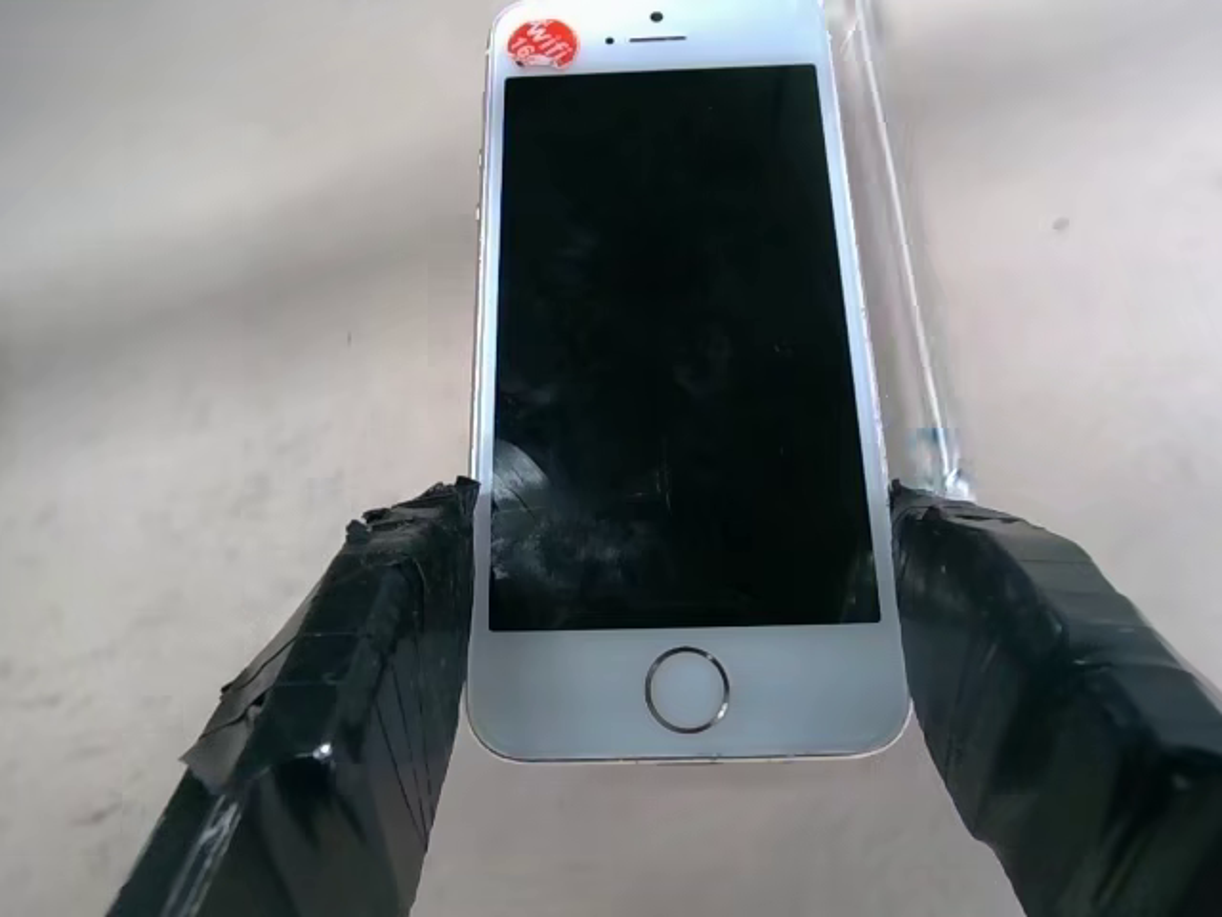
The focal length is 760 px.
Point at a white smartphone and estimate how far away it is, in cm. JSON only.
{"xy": [671, 390], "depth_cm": 10.8}
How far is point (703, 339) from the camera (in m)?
0.110
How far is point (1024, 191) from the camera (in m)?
0.135
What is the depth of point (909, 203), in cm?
13.6
